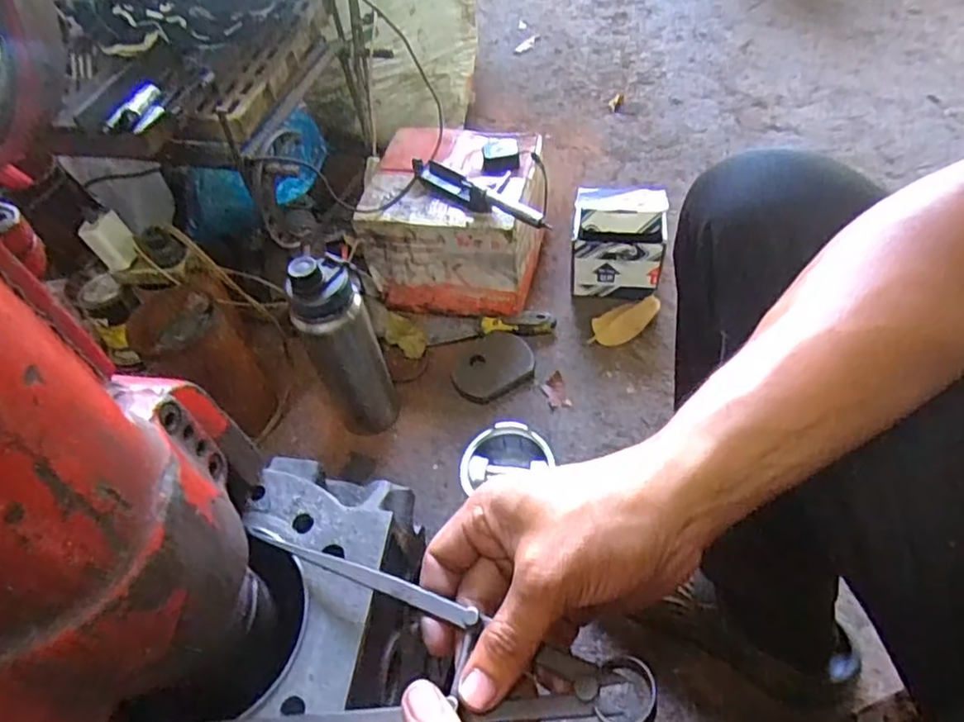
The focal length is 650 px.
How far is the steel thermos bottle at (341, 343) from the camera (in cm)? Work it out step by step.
Edges: (307, 254), (370, 432)
True span ≈ 22.2 cm
Apparent span = √((370 − 307)² + (432 − 254)²) = 189 px
Depth = focal length × true span ÷ apparent span = 650 × 22.2 ÷ 189 = 76.3 cm
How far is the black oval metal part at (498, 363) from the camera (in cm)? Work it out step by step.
Edges: (455, 389), (530, 347)
True span ≈ 11.9 cm
Apparent span = √((530 − 455)² + (389 − 347)²) = 86 px
Depth = focal length × true span ÷ apparent span = 650 × 11.9 ÷ 86 = 89.9 cm
